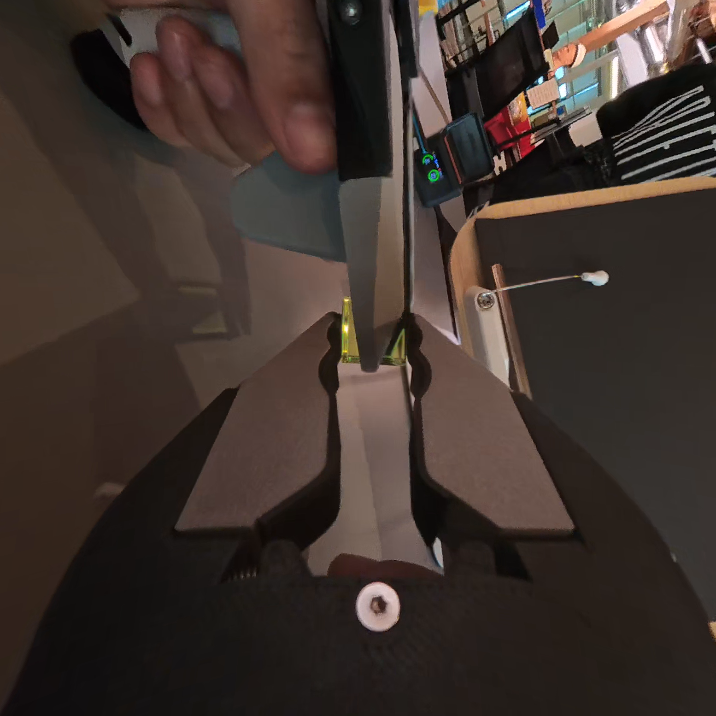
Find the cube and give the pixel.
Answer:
(349, 340)

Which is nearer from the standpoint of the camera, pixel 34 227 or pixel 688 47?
pixel 34 227

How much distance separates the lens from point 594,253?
0.26 metres

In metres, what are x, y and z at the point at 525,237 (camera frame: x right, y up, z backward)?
(0.122, 0.088, -0.261)

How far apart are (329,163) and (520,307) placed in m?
0.19

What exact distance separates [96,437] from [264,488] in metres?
0.09

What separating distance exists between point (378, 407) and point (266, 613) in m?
0.23

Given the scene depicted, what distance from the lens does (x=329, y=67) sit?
0.334 ft

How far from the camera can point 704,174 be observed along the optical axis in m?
0.98

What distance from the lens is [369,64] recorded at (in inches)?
3.51

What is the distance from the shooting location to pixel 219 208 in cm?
18.9

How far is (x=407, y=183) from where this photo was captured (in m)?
0.15

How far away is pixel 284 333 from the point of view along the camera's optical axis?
0.21 meters

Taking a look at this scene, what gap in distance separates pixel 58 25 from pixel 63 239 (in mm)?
86

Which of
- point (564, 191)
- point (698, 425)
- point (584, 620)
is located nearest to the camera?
point (584, 620)

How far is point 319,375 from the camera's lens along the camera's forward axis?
10.1cm

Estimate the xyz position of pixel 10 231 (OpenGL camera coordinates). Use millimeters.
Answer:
(-106, 39, -119)

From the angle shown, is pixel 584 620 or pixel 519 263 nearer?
pixel 584 620
